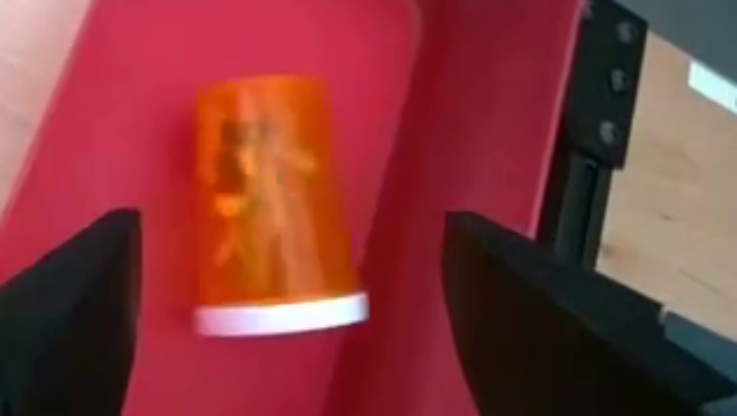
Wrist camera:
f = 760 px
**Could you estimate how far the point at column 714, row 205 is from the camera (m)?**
0.361

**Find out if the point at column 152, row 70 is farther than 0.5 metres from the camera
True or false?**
False

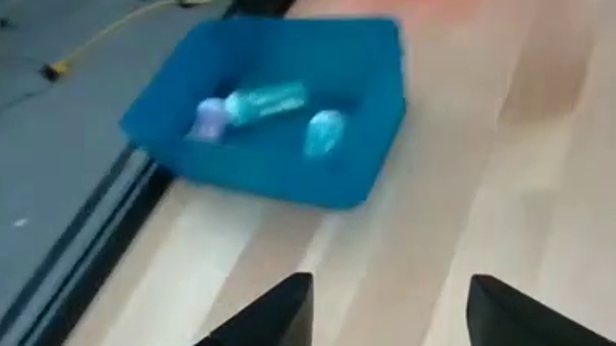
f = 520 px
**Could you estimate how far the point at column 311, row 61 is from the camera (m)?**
0.420

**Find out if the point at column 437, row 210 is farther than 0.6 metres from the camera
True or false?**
False

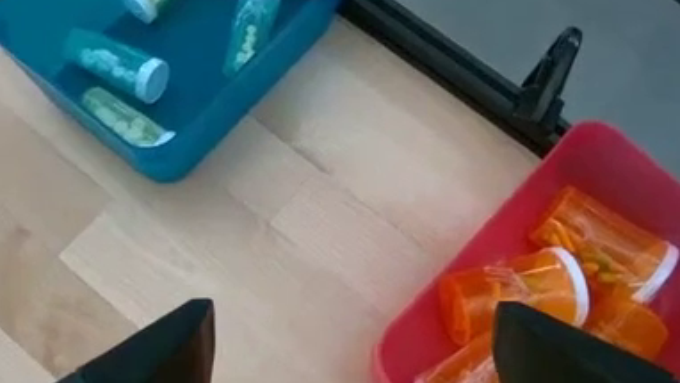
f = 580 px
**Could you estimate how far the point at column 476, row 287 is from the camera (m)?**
0.307

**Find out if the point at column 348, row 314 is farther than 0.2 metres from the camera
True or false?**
True

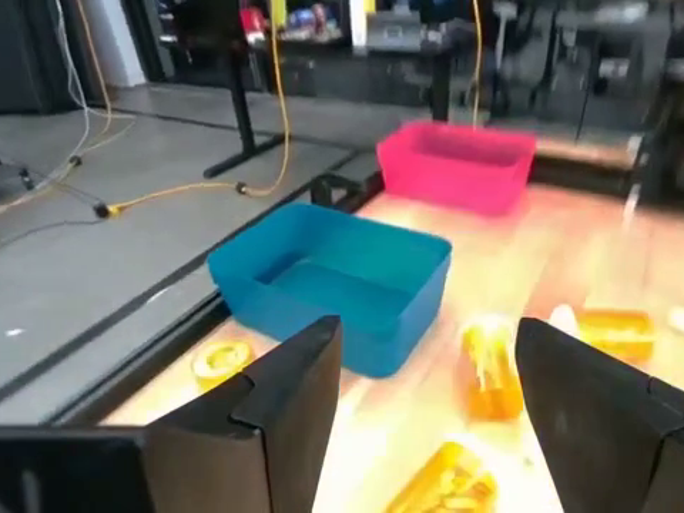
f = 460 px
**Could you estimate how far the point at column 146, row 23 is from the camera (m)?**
4.518

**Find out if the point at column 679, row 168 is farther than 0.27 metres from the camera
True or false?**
True

